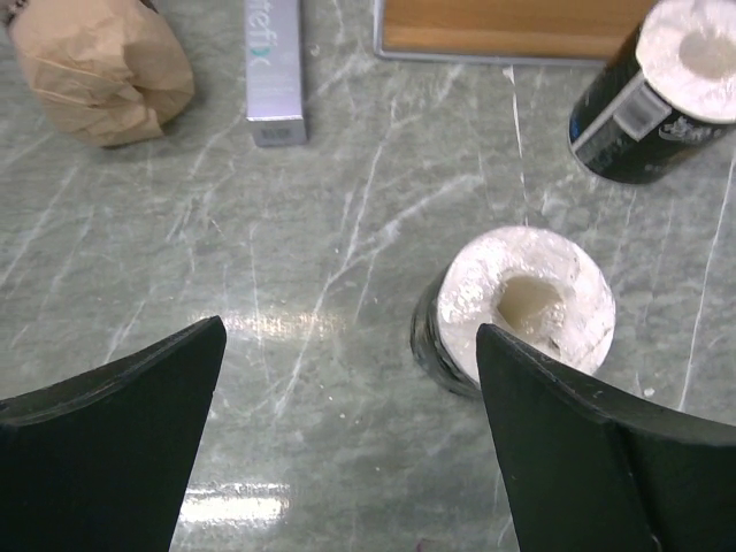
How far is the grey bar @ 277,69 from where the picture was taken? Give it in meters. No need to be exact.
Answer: Roughly 0.35 m.
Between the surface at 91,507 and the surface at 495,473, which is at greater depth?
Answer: The surface at 495,473.
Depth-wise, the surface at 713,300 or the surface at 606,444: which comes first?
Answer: The surface at 606,444.
